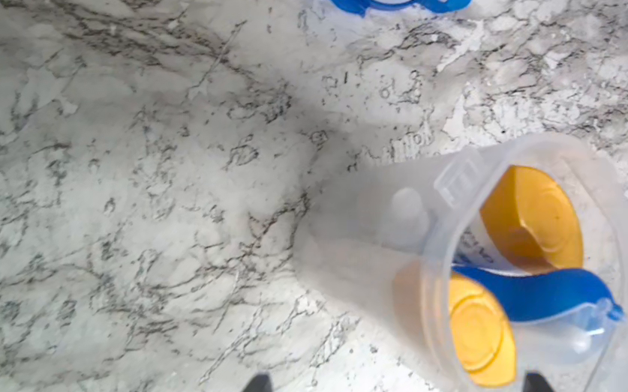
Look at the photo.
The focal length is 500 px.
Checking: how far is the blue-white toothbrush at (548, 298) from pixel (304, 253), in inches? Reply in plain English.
The blue-white toothbrush at (548, 298) and pixel (304, 253) are 5.0 in apart.
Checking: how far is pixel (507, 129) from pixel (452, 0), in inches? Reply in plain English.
Pixel (507, 129) and pixel (452, 0) are 3.2 in apart.
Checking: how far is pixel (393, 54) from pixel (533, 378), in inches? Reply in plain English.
Pixel (393, 54) and pixel (533, 378) are 7.9 in apart.
